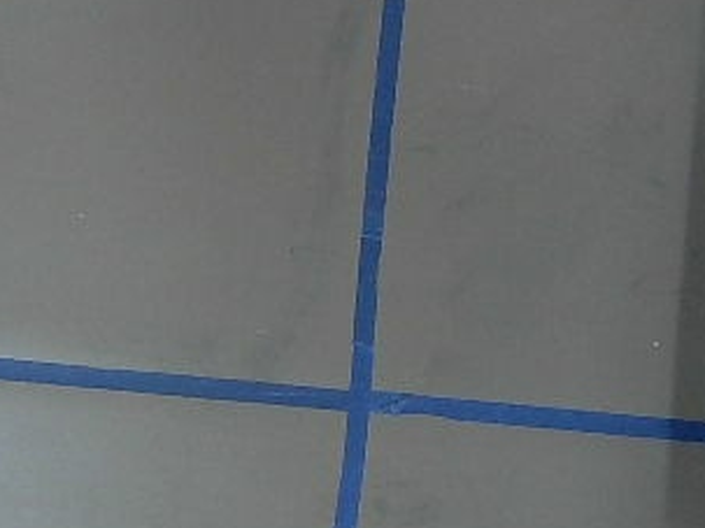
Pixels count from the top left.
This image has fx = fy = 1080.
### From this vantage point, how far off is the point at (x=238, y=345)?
about 0.500 metres

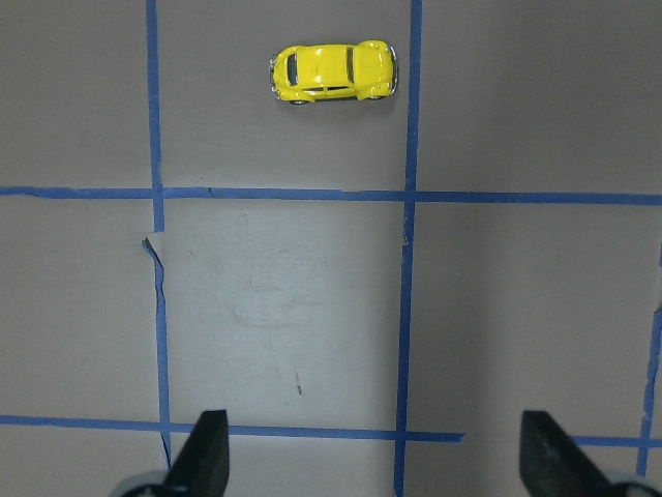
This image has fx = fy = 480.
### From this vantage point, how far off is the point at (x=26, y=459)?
about 0.502 metres

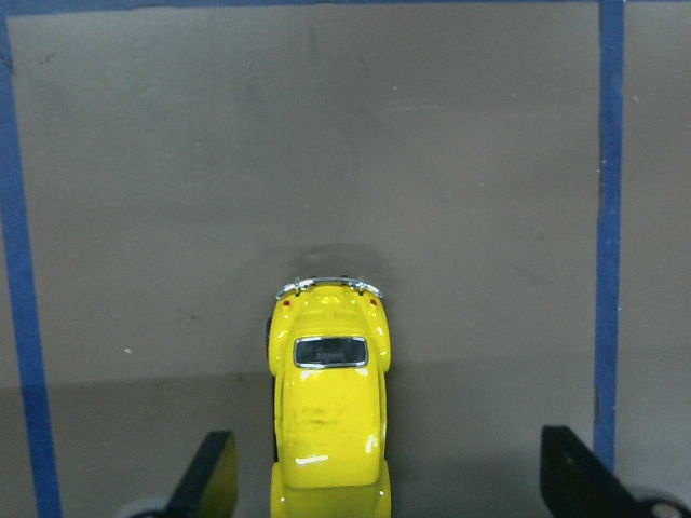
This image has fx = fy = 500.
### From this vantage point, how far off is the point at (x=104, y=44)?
about 0.189 metres

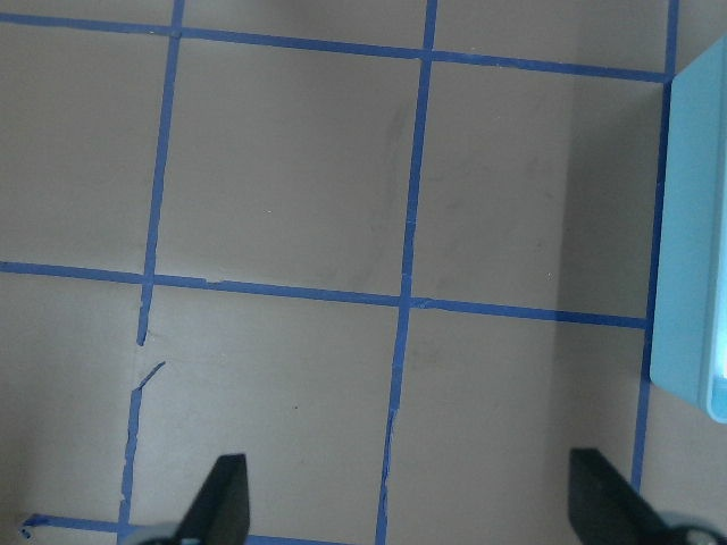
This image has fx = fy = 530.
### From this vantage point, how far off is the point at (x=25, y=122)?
about 0.502 metres

